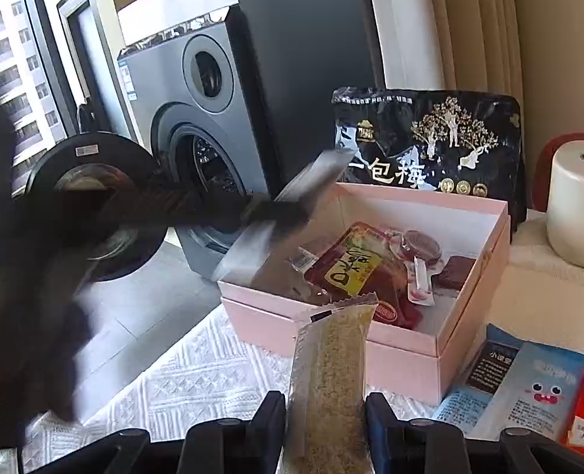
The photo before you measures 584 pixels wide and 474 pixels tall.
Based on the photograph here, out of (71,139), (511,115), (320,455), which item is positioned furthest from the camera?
(71,139)

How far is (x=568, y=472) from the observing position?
6.1cm

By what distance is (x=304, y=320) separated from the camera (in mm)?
317

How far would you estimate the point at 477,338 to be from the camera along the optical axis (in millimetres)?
322

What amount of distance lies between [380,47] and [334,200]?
23.7 centimetres

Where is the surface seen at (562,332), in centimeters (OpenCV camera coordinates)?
(22.0, 7.2, 30.5)

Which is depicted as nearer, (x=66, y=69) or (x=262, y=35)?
(x=262, y=35)

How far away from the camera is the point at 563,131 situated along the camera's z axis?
708mm

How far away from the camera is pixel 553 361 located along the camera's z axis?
0.876ft

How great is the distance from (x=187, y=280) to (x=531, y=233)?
52.69 inches

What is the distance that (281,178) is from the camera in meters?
0.970

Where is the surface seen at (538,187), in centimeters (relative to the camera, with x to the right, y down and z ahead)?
(32.7, -7.6, 52.4)

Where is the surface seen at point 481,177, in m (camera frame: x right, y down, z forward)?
(0.194, -0.066, 0.425)

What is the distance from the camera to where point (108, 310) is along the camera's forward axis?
1.568m

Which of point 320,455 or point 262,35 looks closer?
point 320,455

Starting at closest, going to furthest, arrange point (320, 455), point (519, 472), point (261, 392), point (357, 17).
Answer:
point (519, 472), point (320, 455), point (261, 392), point (357, 17)

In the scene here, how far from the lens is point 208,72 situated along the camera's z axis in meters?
0.902

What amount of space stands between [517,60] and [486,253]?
0.533 meters

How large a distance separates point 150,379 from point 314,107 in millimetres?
554

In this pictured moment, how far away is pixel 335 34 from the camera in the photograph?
618mm

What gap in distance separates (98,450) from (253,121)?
2.833ft

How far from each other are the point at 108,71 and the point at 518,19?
4.365 ft

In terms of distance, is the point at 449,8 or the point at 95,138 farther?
the point at 95,138
